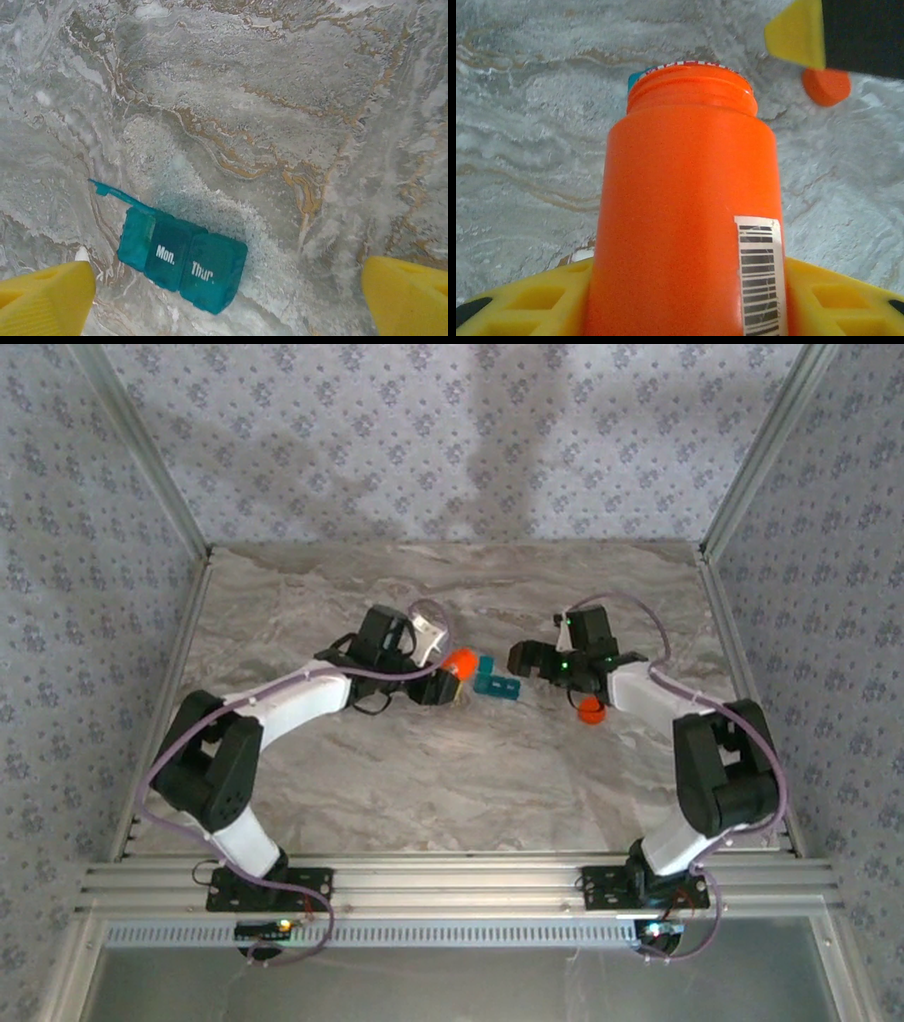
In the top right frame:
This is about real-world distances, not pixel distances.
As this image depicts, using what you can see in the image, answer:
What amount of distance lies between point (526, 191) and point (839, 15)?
188 mm

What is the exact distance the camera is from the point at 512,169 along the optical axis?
0.560ft

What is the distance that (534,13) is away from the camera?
20.4 centimetres

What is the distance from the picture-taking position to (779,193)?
0.08 metres

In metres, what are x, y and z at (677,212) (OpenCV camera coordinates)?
(-0.001, 0.010, 0.062)

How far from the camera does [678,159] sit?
6.5 cm

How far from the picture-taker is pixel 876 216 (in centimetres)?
27.9

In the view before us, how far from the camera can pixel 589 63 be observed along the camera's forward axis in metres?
0.21

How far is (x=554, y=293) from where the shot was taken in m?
0.07

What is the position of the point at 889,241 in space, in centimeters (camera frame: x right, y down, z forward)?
(21.0, 7.4, 27.7)

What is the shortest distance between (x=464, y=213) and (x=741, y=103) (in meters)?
0.17

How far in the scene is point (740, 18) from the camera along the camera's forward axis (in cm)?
28.6

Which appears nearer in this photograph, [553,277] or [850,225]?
[553,277]

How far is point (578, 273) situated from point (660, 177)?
0.04 m

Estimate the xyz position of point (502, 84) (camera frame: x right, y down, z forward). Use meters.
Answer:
(-0.121, -0.056, 0.182)

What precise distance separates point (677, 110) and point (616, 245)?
0.118ft

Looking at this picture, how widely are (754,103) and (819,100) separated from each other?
0.24 metres

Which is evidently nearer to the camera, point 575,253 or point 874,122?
point 575,253

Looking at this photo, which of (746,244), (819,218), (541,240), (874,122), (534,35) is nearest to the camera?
(746,244)

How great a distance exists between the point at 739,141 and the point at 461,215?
16.8cm

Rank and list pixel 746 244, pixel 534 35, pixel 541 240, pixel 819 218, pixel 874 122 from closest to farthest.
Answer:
pixel 746 244
pixel 541 240
pixel 534 35
pixel 819 218
pixel 874 122

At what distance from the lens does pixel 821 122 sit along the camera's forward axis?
0.29m

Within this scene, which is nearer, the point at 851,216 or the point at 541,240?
the point at 541,240
